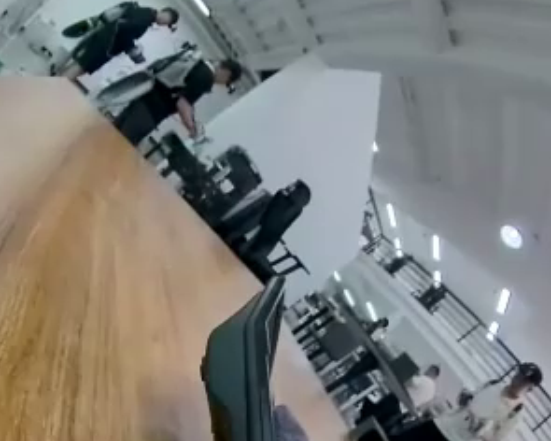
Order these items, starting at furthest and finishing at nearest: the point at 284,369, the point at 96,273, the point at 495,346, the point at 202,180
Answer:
the point at 495,346 → the point at 202,180 → the point at 284,369 → the point at 96,273

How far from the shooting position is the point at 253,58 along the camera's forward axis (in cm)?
476.6

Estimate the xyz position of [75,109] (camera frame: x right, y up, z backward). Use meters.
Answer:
(-0.376, 0.243, -0.494)

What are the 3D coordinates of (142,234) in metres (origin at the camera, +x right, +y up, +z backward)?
(-0.168, -0.011, -0.342)

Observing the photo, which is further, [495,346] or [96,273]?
[495,346]

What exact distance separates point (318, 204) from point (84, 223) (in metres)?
4.543

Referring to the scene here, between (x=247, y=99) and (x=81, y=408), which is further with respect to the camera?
(x=247, y=99)

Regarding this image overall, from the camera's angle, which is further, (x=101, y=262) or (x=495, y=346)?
(x=495, y=346)

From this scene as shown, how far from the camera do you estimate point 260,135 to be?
3486 mm

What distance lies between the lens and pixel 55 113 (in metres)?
0.370

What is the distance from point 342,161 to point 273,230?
8.788ft

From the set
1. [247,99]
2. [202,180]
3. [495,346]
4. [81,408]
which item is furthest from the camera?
[495,346]

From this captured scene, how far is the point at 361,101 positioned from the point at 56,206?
456.1 centimetres

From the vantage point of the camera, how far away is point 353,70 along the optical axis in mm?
2891

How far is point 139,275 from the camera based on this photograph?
0.252 metres

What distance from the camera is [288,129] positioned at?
12.045 ft

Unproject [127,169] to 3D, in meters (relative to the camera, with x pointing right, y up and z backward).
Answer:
(-0.276, 0.110, -0.518)

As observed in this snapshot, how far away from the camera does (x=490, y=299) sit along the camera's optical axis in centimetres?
541.9

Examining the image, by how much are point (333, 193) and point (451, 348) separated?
3920 mm

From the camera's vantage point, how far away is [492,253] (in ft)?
18.080

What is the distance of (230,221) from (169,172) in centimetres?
195.1

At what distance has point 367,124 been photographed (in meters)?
4.483

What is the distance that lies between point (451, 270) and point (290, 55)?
559.9 cm
